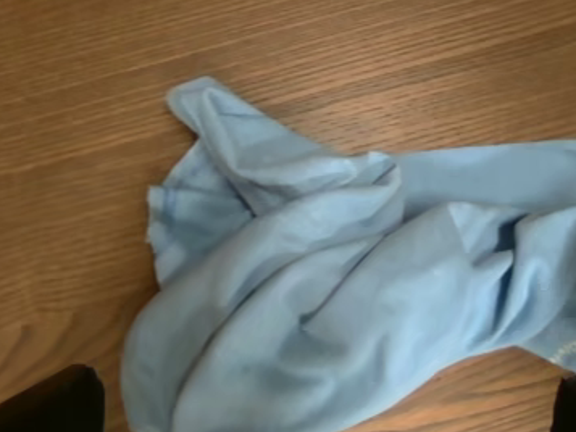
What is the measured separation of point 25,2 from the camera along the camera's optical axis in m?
0.329

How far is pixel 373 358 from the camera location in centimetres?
29.3

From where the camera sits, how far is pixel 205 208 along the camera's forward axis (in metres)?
0.328

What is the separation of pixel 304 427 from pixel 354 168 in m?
0.152

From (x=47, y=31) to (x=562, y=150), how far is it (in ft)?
1.103

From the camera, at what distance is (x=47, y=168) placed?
12.95 inches

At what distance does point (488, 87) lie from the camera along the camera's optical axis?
335 mm

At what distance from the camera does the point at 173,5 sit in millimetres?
331

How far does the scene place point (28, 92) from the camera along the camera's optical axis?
0.329 m

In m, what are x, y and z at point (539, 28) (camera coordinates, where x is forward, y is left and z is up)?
(0.336, -0.169, 0.126)

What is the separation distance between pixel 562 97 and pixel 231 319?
0.847 feet

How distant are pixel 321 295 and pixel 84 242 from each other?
0.485ft

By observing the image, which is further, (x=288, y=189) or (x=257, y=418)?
(x=288, y=189)

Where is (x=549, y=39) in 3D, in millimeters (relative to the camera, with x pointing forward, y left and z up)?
(336, -176, 119)

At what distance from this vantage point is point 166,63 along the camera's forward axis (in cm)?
33.1

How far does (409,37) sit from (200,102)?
140mm

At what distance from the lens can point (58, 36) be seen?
330 millimetres

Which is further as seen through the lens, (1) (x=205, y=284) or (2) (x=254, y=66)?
(2) (x=254, y=66)

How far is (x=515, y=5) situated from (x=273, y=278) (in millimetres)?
240

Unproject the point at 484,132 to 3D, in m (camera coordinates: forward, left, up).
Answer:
(0.334, -0.130, 0.055)
